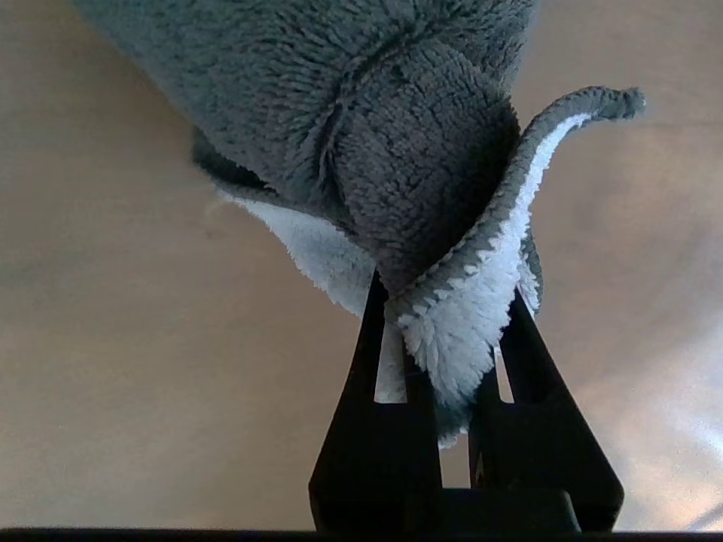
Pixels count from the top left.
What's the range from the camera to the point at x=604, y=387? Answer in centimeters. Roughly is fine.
40cm
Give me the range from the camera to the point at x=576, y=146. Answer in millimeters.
244mm
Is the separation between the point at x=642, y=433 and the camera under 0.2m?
no
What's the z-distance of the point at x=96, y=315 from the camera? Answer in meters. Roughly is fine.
0.19m
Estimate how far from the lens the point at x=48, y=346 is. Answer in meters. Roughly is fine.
0.19m
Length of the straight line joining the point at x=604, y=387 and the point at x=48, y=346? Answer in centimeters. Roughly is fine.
39cm
